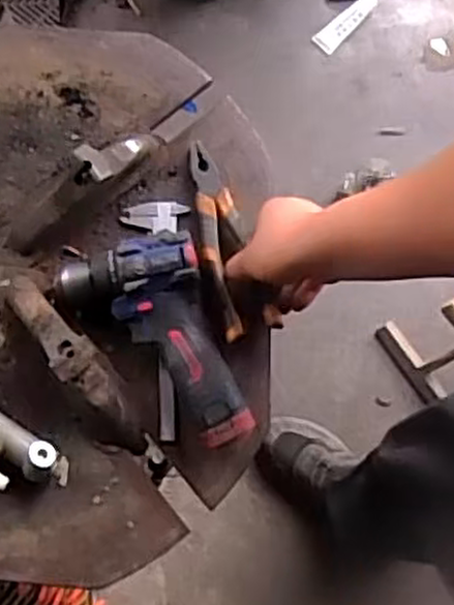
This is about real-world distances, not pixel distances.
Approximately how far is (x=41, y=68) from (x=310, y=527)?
32.98 inches

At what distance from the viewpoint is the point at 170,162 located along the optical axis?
75.9 cm

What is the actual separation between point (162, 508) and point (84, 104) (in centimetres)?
39.7

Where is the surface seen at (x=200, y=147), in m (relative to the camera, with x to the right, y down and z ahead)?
(-0.027, -0.157, 0.760)

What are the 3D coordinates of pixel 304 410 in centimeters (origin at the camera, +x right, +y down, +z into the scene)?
(12.5, 17.3, 136.6)

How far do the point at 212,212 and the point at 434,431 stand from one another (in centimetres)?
29.5

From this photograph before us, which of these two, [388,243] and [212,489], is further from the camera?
[212,489]

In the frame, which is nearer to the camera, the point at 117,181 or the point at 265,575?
the point at 117,181

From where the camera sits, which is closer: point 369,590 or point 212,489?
point 212,489

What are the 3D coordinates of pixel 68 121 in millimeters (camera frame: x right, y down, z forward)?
(-163, -187, 760)

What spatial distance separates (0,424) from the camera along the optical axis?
669mm

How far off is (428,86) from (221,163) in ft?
2.78

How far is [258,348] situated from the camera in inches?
29.26

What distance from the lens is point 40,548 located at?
68.7 cm

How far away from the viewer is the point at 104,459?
2.307 feet

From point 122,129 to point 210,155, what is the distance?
0.10m

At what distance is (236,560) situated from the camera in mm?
1276

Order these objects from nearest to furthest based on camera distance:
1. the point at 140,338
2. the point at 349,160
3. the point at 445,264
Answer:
1. the point at 445,264
2. the point at 140,338
3. the point at 349,160

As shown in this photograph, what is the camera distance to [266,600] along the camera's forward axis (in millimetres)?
1276

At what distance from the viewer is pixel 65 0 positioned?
1463 mm

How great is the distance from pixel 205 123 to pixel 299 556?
2.535ft

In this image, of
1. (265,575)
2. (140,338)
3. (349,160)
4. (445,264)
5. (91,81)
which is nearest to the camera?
(445,264)

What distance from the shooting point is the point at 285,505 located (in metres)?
1.29
